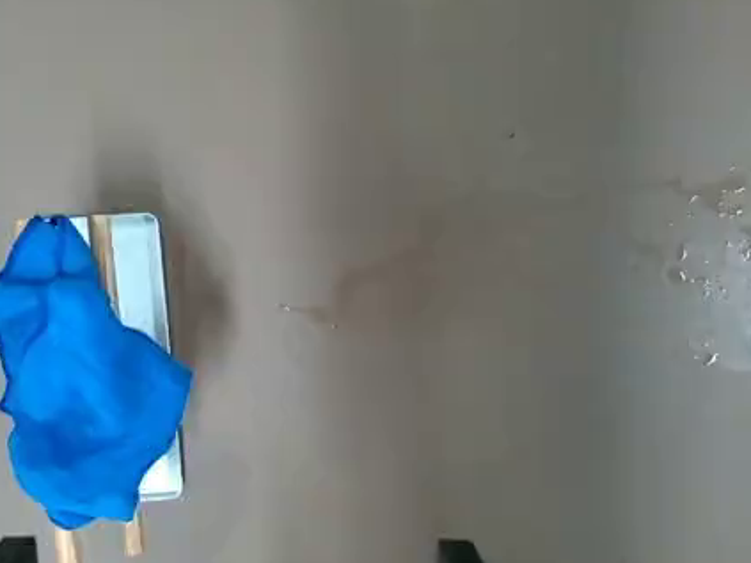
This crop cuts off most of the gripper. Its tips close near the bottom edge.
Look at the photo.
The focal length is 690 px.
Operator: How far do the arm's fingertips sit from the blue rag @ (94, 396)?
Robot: 28.0 cm
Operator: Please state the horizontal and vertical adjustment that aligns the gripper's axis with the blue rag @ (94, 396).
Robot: 10.7 cm to the left, then 2.4 cm down
